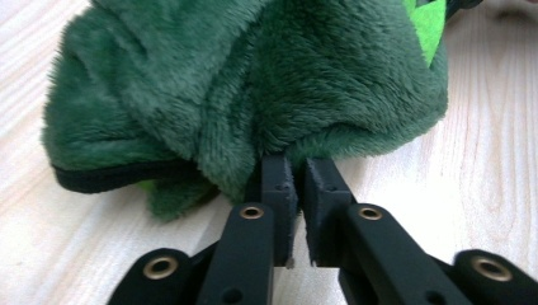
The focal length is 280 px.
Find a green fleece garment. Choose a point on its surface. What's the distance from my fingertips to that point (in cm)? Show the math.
Where the fingertips would meet: pixel (292, 170), depth ≈ 11.4 cm
Green fleece garment: pixel (213, 83), depth ≈ 8.4 cm
Ahead = object depth - fingertip depth = 8.4 - 11.4 = -3.0 cm
Right of the fingertips ≈ -2.6 cm
Down from the fingertips ≈ -2.9 cm
Total distance = √(ahead² + right² + down²) = √((-3.0)² + (-2.6)² + (-2.9)²) = 4.9 cm
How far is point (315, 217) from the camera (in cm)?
7.6
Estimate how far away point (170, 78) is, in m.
0.091
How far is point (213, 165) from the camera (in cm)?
8.6
